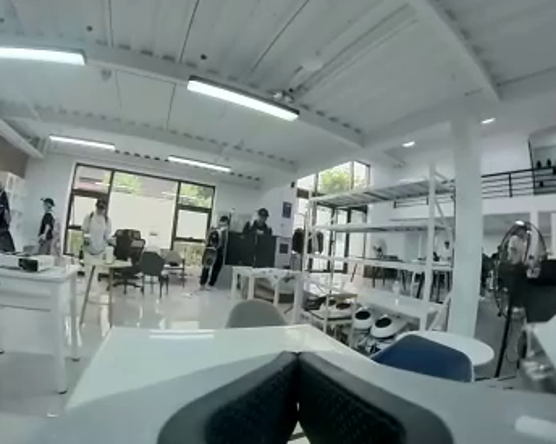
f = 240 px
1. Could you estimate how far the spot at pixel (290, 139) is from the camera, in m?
4.12 m from the camera.
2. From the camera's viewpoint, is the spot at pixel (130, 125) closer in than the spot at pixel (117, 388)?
Nope.
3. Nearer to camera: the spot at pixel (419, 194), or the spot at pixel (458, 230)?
The spot at pixel (458, 230) is the nearer one.
